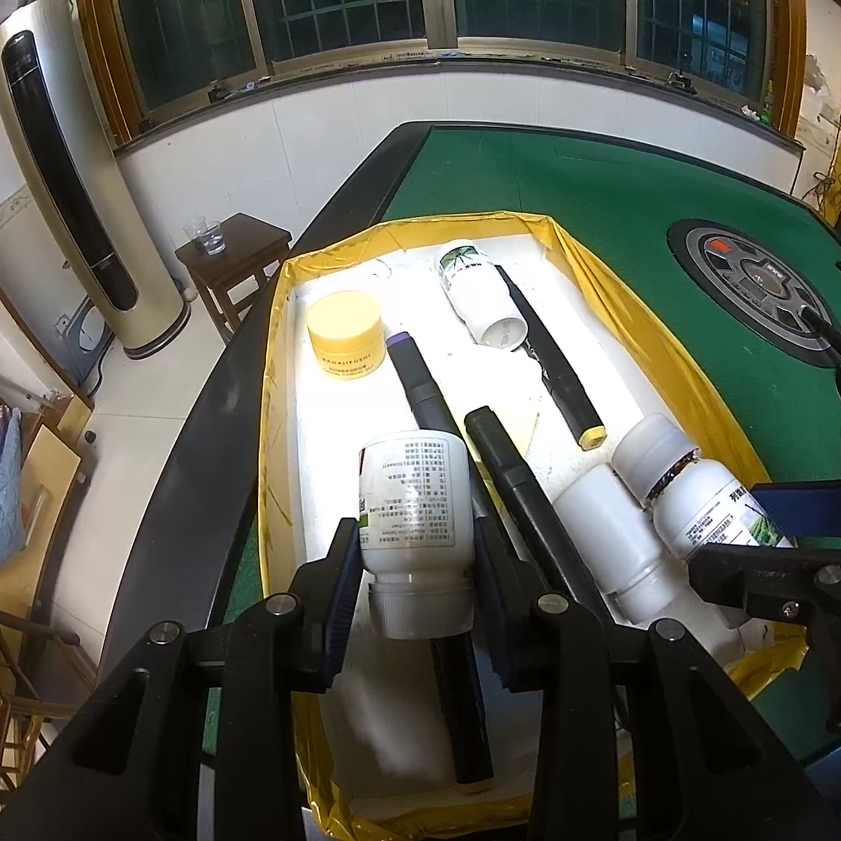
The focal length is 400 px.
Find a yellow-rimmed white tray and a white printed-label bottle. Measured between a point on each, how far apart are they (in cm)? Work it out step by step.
Yellow-rimmed white tray: at (280, 414), depth ~ 16.4 cm
White printed-label bottle: at (415, 495), depth ~ 9.9 cm
Difference in the image plane ~ 6.2 cm
Depth difference = 16.4 - 9.9 = 6.5 cm
Distance = sqrt(difference in the image plane**2 + depth difference**2) = sqrt(6.2**2 + 6.5**2) = 9.0 cm
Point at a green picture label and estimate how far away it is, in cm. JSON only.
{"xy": [702, 501], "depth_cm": 8.9}
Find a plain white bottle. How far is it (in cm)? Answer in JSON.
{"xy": [609, 524], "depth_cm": 12.1}
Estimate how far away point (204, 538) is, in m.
0.16
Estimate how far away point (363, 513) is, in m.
0.10
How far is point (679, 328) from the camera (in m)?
0.22
